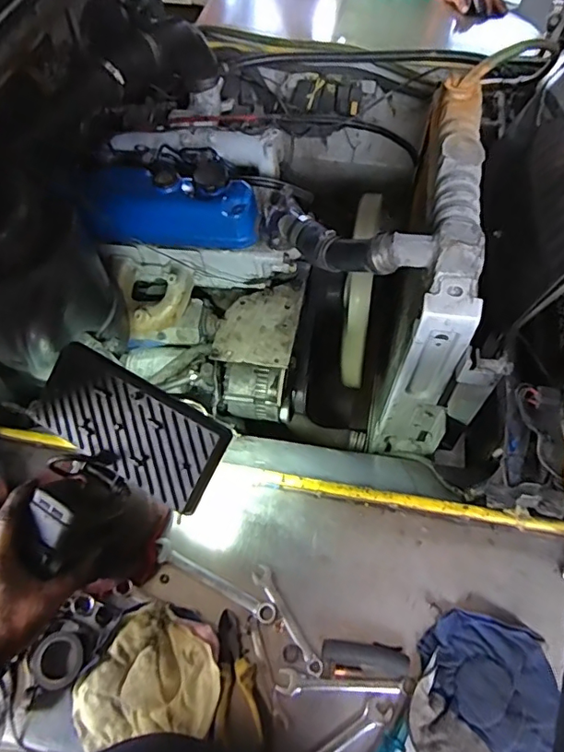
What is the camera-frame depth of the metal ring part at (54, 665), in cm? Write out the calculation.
Edge pixels: (56, 631), (56, 691)
Physical size across the line of sight ≈ 6.5 cm
Size in pixels = 691 − 631 = 60 px
Focal length ≈ 520 px
Depth = focal length × physical size / size in pixels = 520 × 6.5 / 60 = 56.3 cm
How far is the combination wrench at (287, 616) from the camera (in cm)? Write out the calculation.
Edge pixels: (256, 566), (319, 677)
Physical size across the line of sight ≈ 14.3 cm
Size in pixels = √((319 − 256)² + (677 − 566)²) = 128 px
Depth = focal length × physical size / size in pixels = 520 × 14.3 / 128 = 58.1 cm
